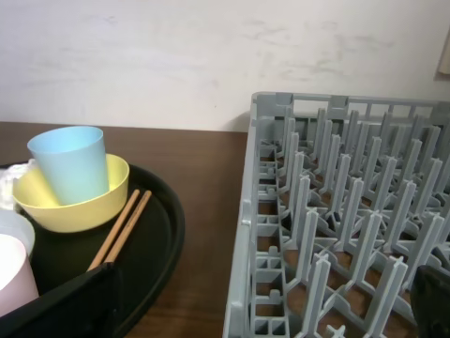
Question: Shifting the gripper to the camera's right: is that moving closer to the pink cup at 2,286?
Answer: no

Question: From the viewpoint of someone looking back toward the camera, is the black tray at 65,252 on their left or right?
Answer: right

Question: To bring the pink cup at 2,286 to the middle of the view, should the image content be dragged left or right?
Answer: right

